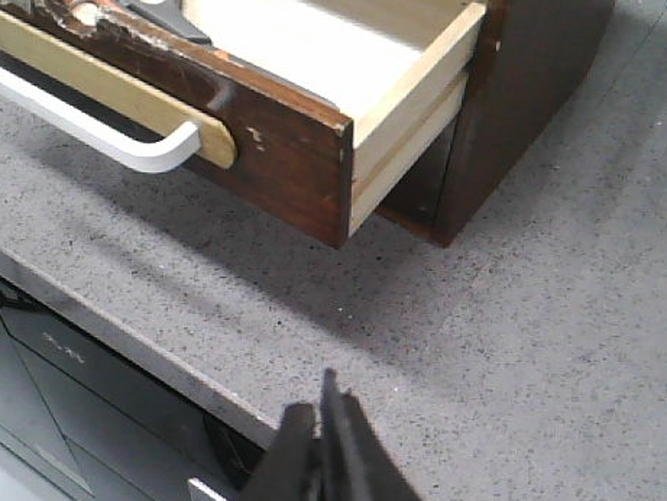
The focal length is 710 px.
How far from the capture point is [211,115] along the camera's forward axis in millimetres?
323

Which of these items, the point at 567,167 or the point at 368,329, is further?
the point at 567,167

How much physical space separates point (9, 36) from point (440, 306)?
0.294 meters

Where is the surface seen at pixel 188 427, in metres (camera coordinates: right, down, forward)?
(-0.111, 0.136, 0.543)

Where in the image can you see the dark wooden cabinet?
[534,45]

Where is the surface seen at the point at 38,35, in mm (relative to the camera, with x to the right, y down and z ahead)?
(-148, -107, 356)

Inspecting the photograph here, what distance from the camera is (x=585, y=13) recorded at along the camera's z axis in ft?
1.622

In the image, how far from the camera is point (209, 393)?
1.381ft

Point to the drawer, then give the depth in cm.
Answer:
[275,119], 29.8 cm

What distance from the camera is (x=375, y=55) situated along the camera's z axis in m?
0.422

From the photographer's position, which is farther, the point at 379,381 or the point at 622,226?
the point at 622,226

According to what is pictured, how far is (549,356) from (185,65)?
276 mm

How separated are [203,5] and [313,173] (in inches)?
7.96

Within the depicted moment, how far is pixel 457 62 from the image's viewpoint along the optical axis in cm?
36.0

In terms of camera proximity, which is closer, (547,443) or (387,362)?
(547,443)

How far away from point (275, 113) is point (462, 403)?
0.213m

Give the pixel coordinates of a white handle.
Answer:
[55,109]

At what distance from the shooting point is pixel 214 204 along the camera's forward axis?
50.8 cm

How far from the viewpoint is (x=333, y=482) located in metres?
0.089

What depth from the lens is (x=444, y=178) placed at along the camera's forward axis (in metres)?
0.444
